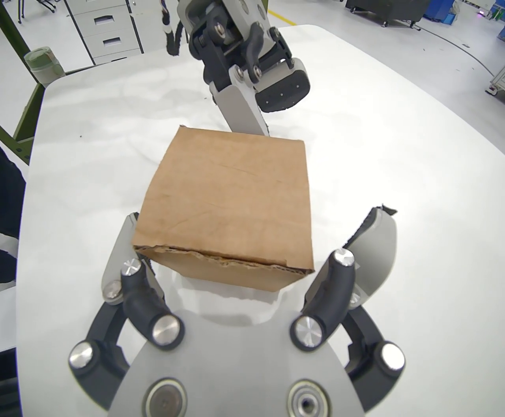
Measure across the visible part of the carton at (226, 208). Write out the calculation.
Real size ≈ 7.9 cm
Endpoints: (145, 198), (310, 219)
Size in pixels = √((310 − 145)² + (219 − 198)²) = 166 px
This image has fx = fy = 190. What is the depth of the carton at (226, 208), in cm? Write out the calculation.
Distance from the camera = focal length × real size / size in pixels = 190 × 7.9 / 166 = 9.0 cm
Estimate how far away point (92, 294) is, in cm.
15.3
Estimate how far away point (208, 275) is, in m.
0.123
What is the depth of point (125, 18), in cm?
120.2
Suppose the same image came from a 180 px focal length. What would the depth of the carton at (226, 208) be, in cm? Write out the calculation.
Distance from the camera = focal length × real size / size in pixels = 180 × 7.9 / 166 = 8.6 cm
